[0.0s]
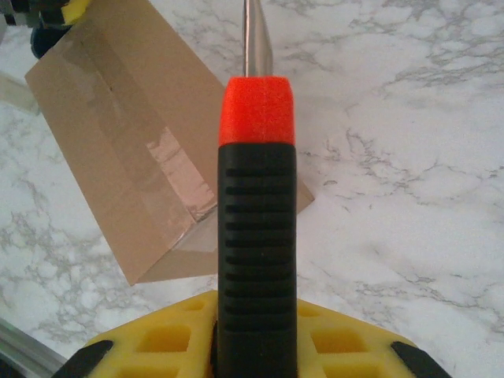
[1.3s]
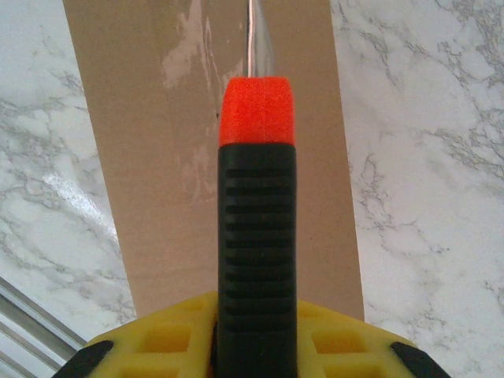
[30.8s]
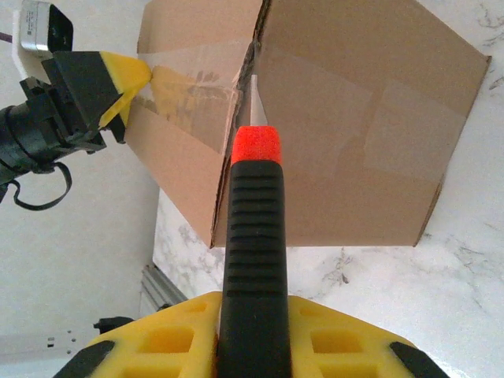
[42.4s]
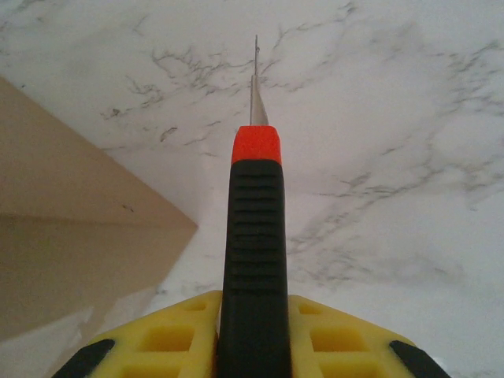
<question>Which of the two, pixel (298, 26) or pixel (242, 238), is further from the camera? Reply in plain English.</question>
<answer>Pixel (298, 26), it's more distant.</answer>
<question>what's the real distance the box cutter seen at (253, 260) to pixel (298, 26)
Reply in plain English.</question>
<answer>The distance is about 0.194 m.</answer>
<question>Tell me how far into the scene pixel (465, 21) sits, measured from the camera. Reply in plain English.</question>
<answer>Depth: 0.196 m.</answer>
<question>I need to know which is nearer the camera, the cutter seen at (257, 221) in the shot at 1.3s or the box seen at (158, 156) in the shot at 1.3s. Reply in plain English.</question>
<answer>The cutter is closest.</answer>
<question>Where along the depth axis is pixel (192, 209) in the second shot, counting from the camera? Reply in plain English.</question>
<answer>Maybe 0.169 m.</answer>
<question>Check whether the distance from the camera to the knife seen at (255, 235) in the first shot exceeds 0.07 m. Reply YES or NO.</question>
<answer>NO.</answer>
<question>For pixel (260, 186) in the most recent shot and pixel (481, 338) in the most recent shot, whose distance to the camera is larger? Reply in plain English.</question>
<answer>It would be pixel (481, 338) in the most recent shot.</answer>
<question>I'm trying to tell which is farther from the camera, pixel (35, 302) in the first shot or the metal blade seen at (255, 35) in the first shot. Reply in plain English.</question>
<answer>Pixel (35, 302) in the first shot is further away.</answer>
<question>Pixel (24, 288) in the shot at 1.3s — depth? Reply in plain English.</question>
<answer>I'd estimate 0.346 m.</answer>
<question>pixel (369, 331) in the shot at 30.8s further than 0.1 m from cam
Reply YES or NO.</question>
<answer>NO.</answer>
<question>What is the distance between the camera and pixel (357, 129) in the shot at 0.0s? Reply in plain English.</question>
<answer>That's 0.340 m.</answer>
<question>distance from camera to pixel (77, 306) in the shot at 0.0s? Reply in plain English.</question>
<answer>Estimated at 0.424 m.</answer>
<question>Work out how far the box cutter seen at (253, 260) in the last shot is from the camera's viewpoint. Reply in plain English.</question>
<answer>Roughly 0.069 m.</answer>
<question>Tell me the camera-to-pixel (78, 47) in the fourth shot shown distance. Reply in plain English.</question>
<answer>Looks like 0.234 m.</answer>
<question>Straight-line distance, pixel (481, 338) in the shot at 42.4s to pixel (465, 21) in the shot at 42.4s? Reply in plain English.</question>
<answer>approx 0.193 m</answer>
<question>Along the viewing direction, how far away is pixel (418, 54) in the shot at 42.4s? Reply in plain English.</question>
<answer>0.197 m from the camera.</answer>
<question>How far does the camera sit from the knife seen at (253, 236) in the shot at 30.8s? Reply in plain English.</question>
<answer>Somewhere near 0.070 m.</answer>
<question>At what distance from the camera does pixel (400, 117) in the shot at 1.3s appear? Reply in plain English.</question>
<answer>I'd say 0.331 m.</answer>
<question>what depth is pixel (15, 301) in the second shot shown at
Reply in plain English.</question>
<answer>0.348 m from the camera.</answer>
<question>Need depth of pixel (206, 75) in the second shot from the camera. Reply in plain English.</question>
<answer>It's roughly 0.158 m from the lens.</answer>
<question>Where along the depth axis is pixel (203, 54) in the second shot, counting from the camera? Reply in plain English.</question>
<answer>About 0.156 m.</answer>
